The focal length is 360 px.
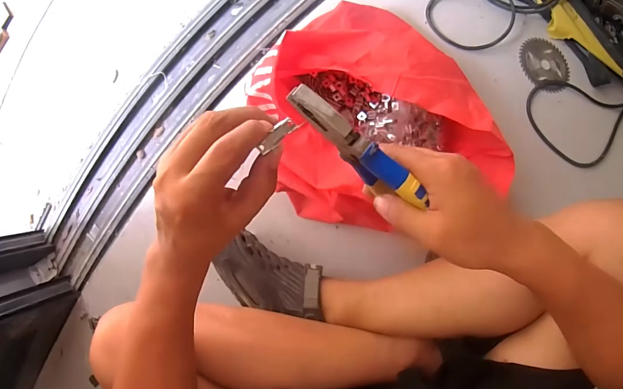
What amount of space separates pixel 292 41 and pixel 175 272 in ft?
1.090

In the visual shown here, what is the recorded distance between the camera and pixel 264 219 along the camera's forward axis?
1.895ft

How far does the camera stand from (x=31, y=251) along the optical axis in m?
0.602

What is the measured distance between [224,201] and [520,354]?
35.6 centimetres

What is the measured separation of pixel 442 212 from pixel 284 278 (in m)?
0.291

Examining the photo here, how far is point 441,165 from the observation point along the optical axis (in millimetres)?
251

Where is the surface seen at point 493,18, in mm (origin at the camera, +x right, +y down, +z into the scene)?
(311, -319, 516)

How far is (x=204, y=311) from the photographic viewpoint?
41.3 cm

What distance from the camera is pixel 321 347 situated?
425 mm

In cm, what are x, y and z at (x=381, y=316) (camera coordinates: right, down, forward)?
(8.8, 15.1, 42.6)

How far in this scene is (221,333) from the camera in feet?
1.288

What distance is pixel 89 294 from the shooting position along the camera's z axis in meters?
0.635

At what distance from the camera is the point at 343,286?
0.461m

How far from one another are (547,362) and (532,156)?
329mm

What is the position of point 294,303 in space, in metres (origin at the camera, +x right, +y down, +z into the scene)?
(-0.024, 0.148, 0.474)

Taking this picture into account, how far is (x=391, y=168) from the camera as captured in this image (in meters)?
0.264

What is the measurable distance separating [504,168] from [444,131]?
0.108m
